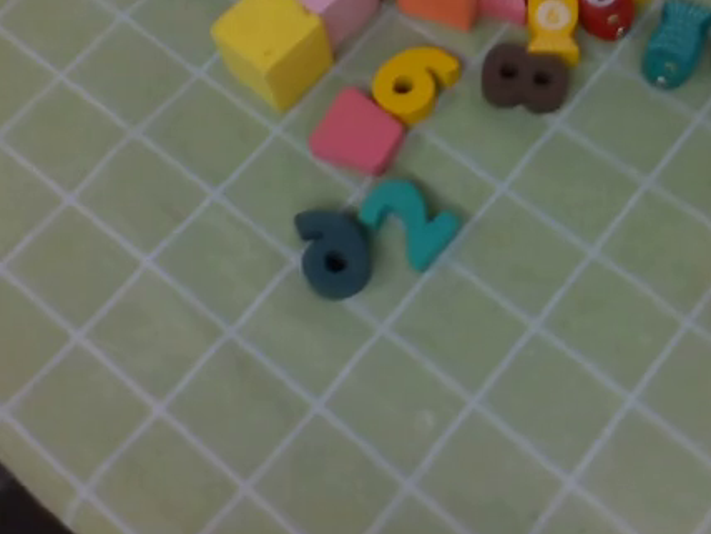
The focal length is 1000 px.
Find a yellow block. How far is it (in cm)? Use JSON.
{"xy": [271, 44], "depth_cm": 42.7}
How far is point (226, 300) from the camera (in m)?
0.422
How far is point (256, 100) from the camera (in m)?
0.460
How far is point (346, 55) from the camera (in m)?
0.467
